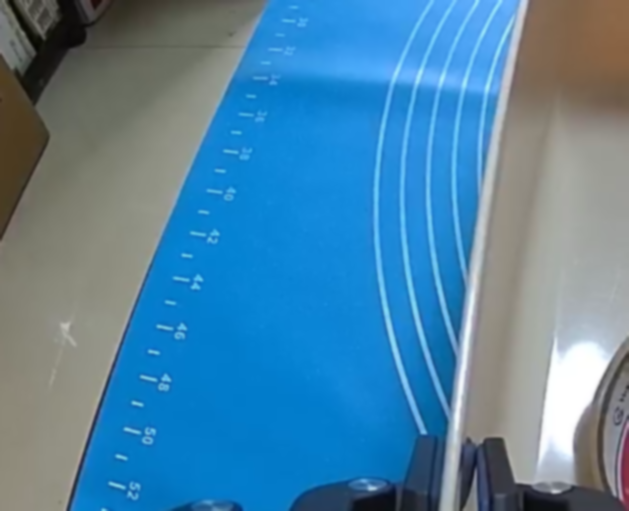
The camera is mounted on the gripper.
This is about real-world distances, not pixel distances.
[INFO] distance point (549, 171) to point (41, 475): 0.66 metres
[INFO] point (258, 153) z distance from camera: 0.29 metres
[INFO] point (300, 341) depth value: 0.24 metres
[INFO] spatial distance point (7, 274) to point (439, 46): 0.71 metres
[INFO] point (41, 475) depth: 0.72 metres
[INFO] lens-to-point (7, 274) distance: 0.85 metres
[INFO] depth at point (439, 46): 0.31 metres
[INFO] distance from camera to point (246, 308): 0.25 metres
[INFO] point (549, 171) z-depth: 0.25 metres
